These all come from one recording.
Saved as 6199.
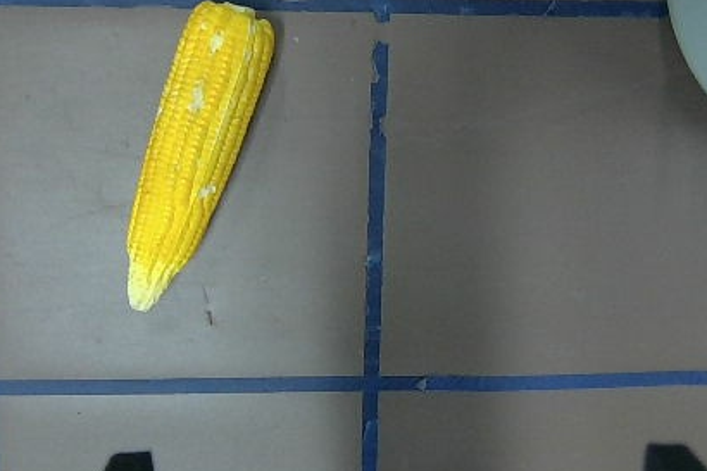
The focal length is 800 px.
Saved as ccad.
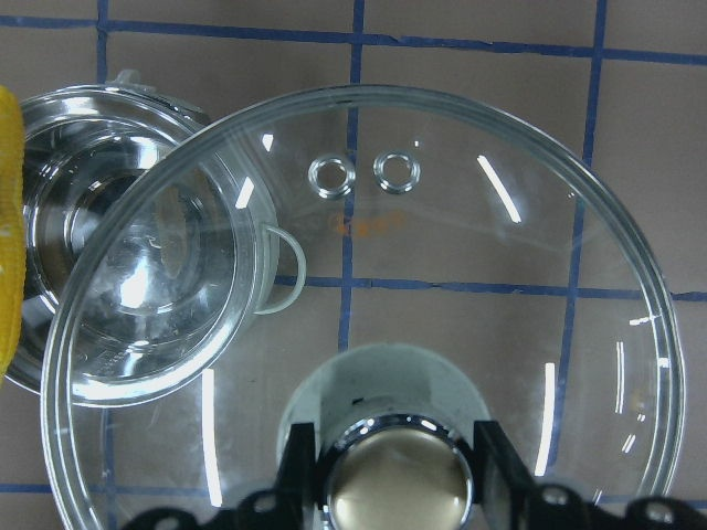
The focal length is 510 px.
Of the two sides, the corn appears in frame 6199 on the left.
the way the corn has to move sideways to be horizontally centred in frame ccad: right.
